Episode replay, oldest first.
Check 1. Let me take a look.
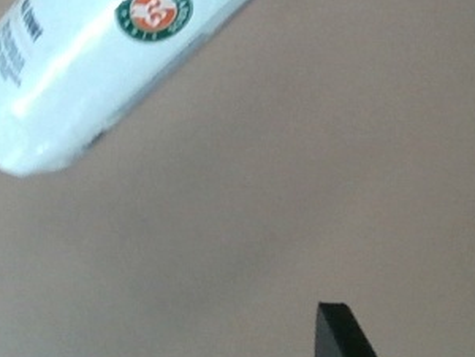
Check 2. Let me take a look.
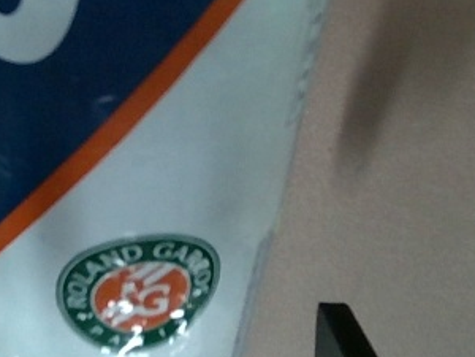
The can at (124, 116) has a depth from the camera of 0.08 m.
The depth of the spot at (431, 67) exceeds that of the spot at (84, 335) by 0.05 m.
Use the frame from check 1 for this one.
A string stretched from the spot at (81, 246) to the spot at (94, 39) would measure 0.19 m.
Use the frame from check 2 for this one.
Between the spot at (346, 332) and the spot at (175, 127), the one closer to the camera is the spot at (175, 127).
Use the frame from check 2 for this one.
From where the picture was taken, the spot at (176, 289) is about 0.11 m away.
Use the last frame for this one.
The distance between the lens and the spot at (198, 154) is 0.09 m.
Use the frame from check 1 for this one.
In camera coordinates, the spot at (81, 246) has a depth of 0.39 m.
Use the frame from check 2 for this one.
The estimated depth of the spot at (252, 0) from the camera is 0.08 m.
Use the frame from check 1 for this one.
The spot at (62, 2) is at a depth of 0.23 m.
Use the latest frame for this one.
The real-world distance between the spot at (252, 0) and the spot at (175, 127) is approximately 0.02 m.
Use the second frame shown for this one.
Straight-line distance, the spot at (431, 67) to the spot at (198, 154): 0.09 m.
